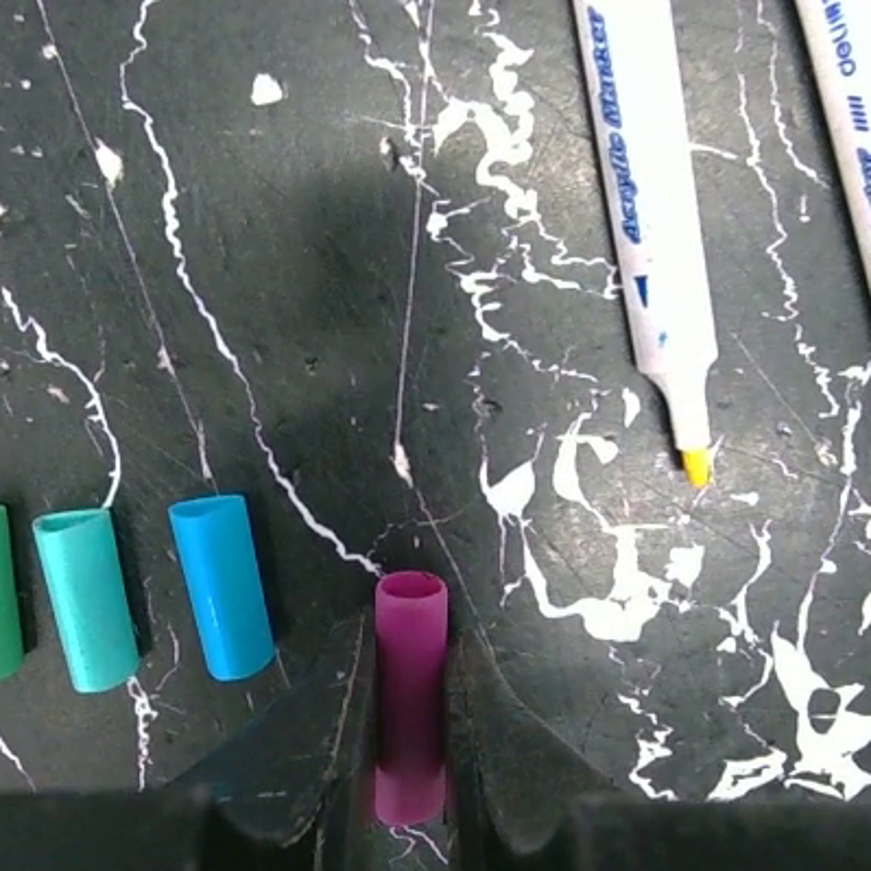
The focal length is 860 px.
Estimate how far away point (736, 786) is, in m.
0.167
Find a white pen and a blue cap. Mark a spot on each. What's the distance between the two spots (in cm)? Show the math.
White pen: at (863, 49), depth ~ 11.9 cm
Blue cap: at (212, 540), depth ~ 14.0 cm
Difference across the image ~ 11.9 cm
Depth difference = 14.0 - 11.9 = 2.1 cm
Total distance = sqrt(difference across the image**2 + depth difference**2) = sqrt(11.9**2 + 2.1**2) = 12.1 cm
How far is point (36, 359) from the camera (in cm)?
14.0
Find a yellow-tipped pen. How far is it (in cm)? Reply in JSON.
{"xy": [697, 459], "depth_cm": 13.9}
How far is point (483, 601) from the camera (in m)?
0.154
